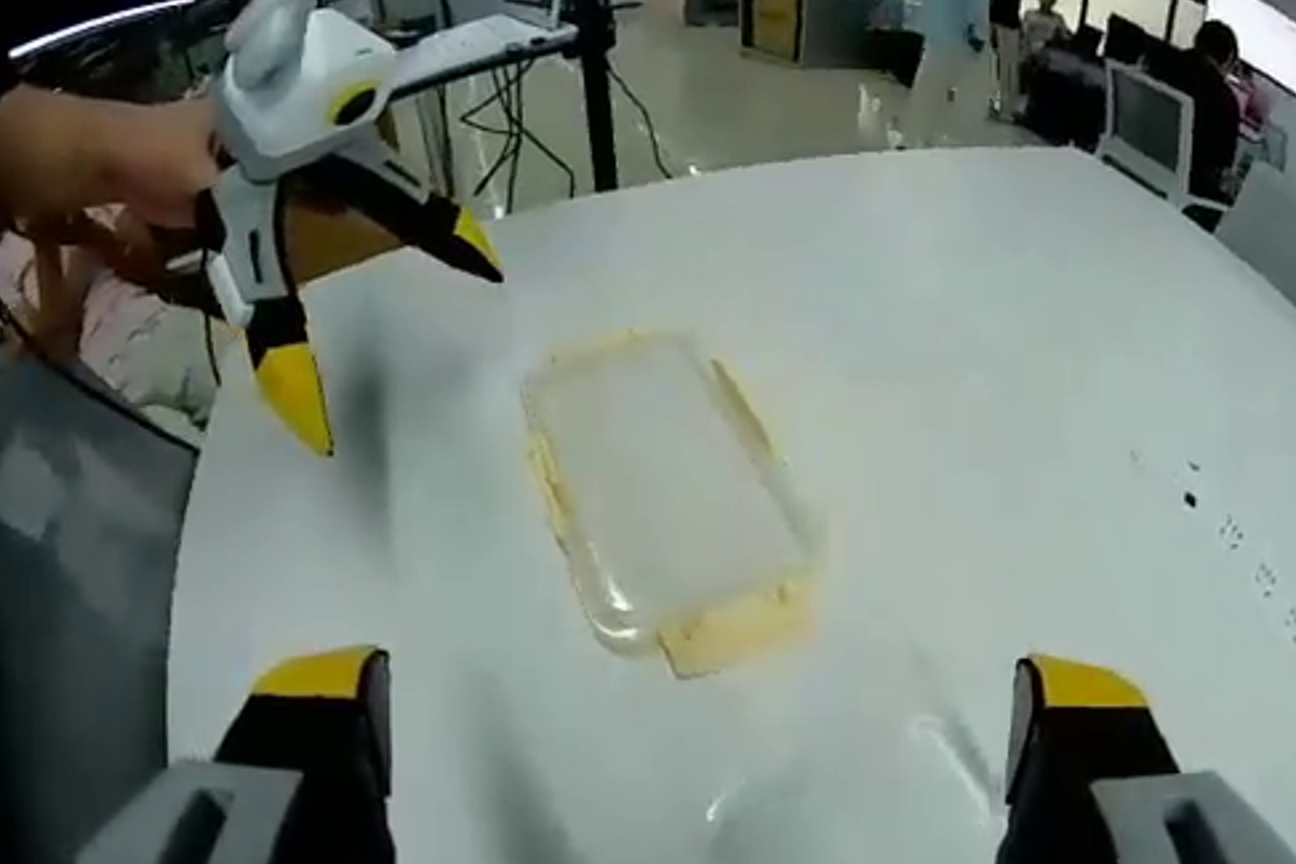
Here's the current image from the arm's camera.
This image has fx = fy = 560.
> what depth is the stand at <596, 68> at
26.6 in.
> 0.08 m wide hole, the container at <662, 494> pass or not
No.
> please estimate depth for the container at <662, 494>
10.5 in.
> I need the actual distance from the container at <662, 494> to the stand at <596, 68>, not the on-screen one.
25.8 in.
